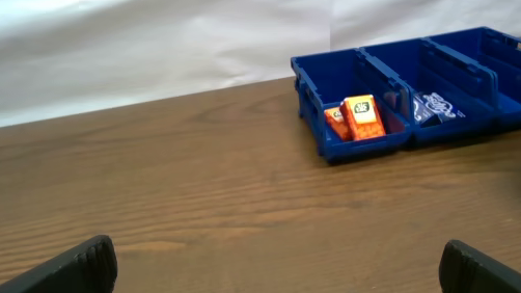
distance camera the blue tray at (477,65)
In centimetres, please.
Approx. 38.5 cm.
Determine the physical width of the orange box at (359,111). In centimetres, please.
Approx. 3.9 cm.
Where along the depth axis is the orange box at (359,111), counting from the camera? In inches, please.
Approx. 15.5 in.
